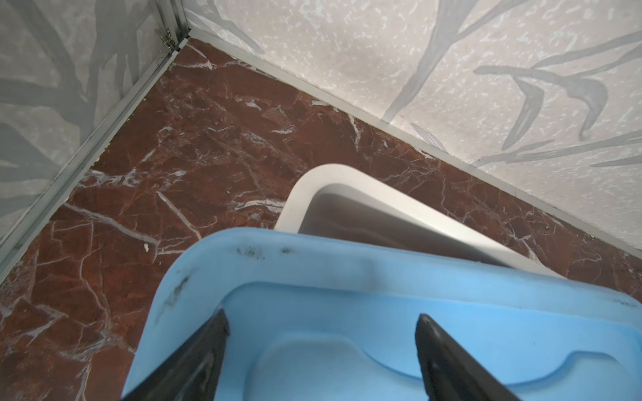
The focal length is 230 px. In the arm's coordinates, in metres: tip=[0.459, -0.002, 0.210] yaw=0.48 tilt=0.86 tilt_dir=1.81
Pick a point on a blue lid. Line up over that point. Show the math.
Blue lid: pixel (569, 354)
Where the gripper would land: (273, 304)
Error right in the image ≈ 0.158 m
Error up in the image ≈ -0.019 m
Image right, in the arm's axes = (cos(yaw), sin(yaw)) = (cos(0.48), sin(0.48)) = (0.887, 0.462)
Image up, in the arm's axes = (-sin(yaw), cos(yaw)) = (-0.462, 0.887)
Move = error right × image right + error up × image up = 0.158 × (0.887, 0.462) + (-0.019) × (-0.462, 0.887) = (0.149, 0.056) m
Goal = tip + move = (0.459, -0.002) + (0.149, 0.056) = (0.608, 0.054) m
Length of the move = √(0.149² + 0.056²) = 0.159 m
Lined up to begin with (within 0.02 m)? 0.159 ≥ 0.02, so no
